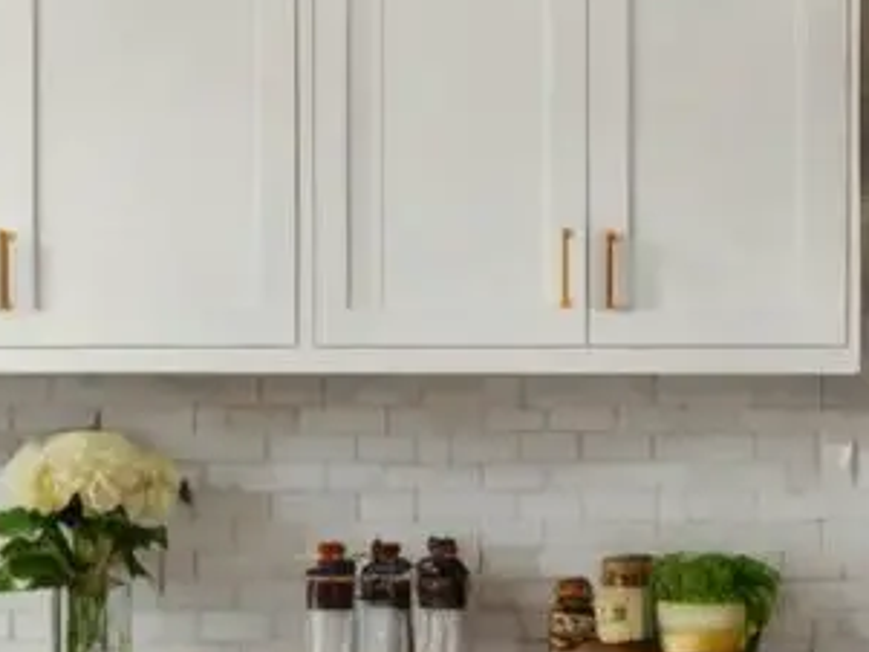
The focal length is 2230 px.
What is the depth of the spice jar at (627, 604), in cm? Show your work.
Edge pixels: (623, 555), (625, 651)
Physical size ≈ 16.7 cm
Apparent size = √((625 - 623)² + (651 - 555)²) = 96 px
Depth = focal length × physical size / apparent size = 2230 × 16.7 / 96 = 387.9 cm
